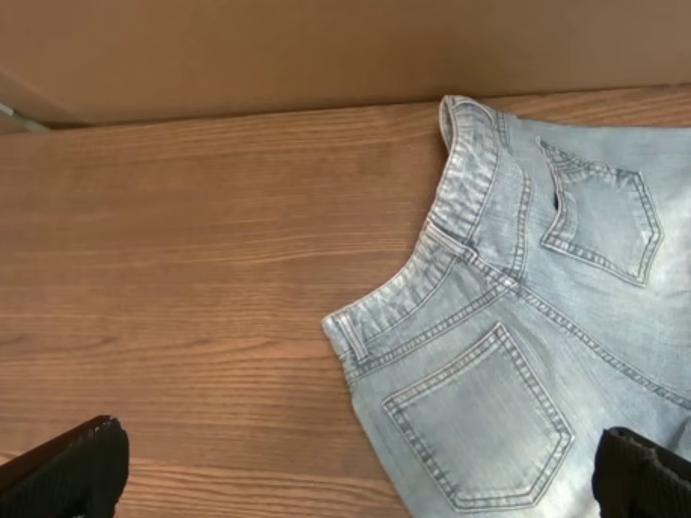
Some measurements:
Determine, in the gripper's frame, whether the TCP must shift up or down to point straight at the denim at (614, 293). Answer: down
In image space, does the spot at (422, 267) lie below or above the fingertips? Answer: above
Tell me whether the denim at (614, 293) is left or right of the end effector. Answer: right
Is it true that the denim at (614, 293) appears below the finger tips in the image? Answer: no
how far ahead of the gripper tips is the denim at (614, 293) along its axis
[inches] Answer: 12.5in
